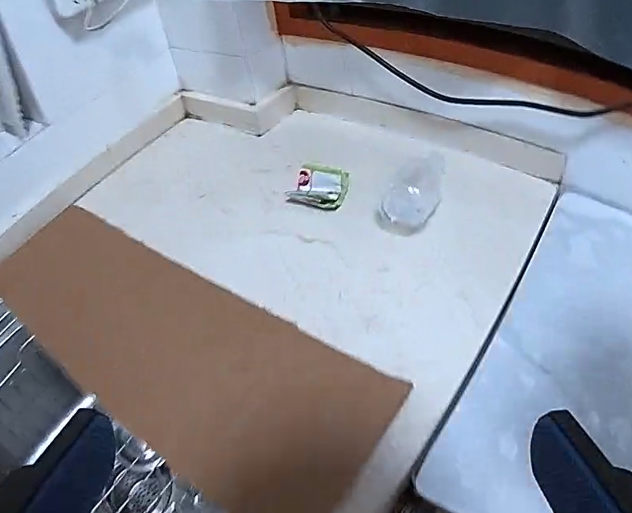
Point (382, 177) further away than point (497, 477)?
yes
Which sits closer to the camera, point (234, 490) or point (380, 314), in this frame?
point (234, 490)
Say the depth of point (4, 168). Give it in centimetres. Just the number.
53.7
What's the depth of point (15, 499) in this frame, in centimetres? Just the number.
6.9
